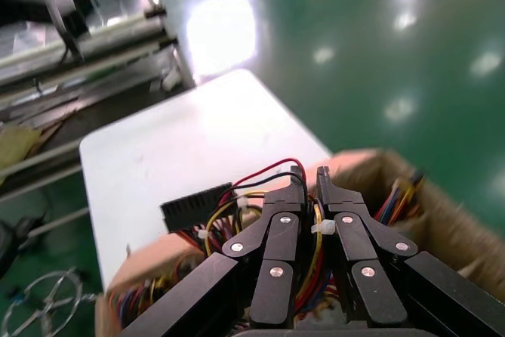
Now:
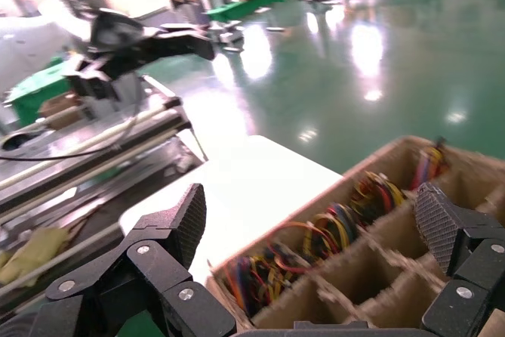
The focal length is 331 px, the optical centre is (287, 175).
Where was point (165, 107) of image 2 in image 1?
[147, 17]
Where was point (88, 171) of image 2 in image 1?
[56, 77]
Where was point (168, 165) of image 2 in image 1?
[155, 77]
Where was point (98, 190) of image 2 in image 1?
[79, 91]
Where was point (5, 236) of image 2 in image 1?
out of view
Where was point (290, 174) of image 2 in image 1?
[268, 131]
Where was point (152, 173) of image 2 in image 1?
[137, 84]
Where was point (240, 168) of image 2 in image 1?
[217, 110]
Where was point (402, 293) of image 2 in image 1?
out of view
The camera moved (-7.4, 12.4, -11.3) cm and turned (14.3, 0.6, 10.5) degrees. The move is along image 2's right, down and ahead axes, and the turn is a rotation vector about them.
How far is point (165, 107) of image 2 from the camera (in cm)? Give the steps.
Same point in image 1: (147, 17)
Lens distortion: small
Without the rotation = (147, 17) rotated by (-14.3, -0.6, -10.5) degrees = (136, 134)
Shift in x = 136 - 165 = -29 px
Pixels from centre = 136 - 287 = -151 px
Depth = (focal length × move right - pixels from centre × move ahead) / shift = (331 × (-7.4) - (-151) × (-11.3)) / (-29) = (-2449.4 - 1706.3) / (-29) = -4155.7 / (-29) = 143.3 cm
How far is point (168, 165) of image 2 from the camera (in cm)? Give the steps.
Same point in image 1: (155, 77)
Lens distortion: small
Without the rotation = (155, 77) rotated by (-14.3, -0.6, -10.5) degrees = (147, 187)
Shift in y = 187 - 165 = 22 px
Pixels from centre = 187 - 175 = 12 px
Depth = (focal length × move down - pixels from centre × move ahead) / shift = (331 × 12.4 - 12 × (-11.3)) / 22 = (4104.4 - (-135.6)) / 22 = 4240 / 22 = 192.7 cm
